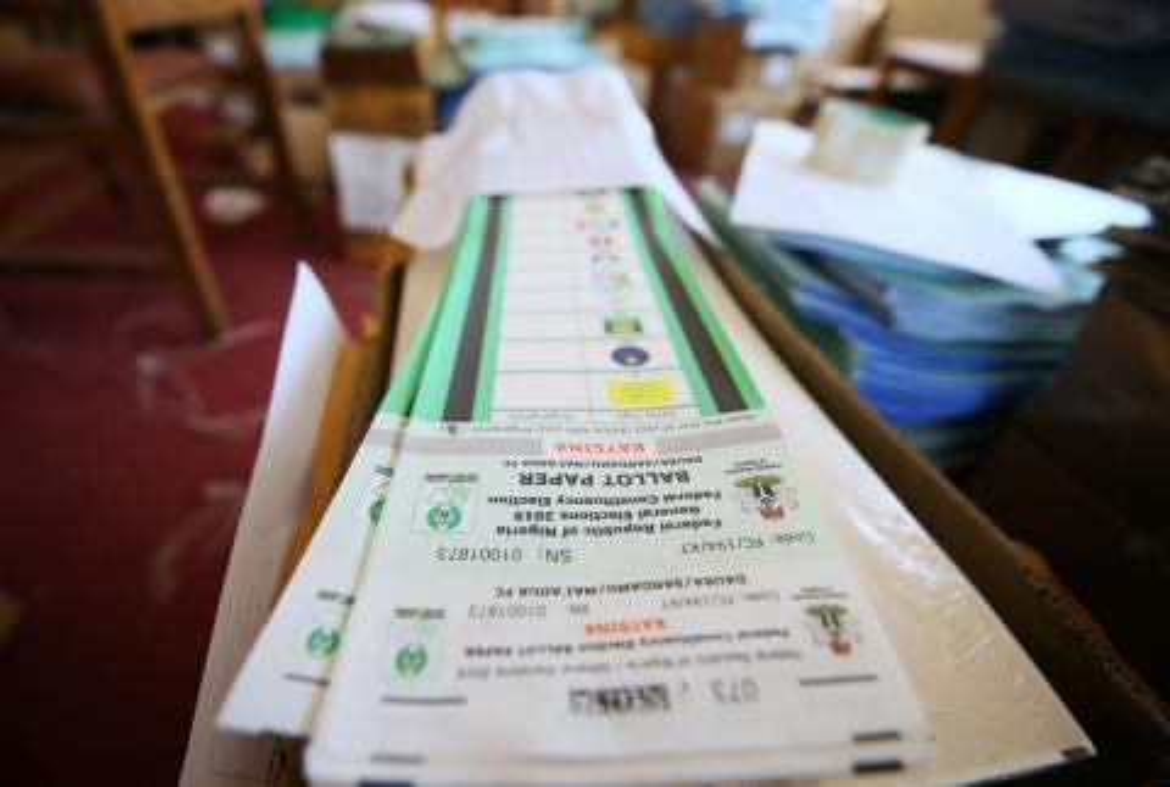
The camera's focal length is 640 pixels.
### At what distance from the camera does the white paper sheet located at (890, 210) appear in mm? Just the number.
402

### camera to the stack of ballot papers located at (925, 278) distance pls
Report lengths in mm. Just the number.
359

